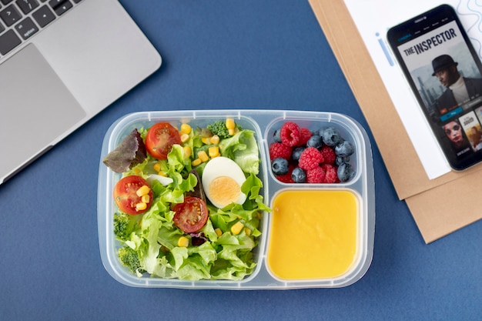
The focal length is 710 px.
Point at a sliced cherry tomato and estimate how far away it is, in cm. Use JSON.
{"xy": [132, 195], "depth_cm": 63.6}
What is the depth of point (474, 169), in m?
0.70
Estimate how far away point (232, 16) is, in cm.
71.0
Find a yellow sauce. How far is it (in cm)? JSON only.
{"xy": [312, 234], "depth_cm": 65.7}
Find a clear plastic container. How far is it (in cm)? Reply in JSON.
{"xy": [269, 192], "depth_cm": 65.8}
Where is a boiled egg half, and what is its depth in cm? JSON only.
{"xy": [223, 182], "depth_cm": 65.8}
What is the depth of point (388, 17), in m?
0.71
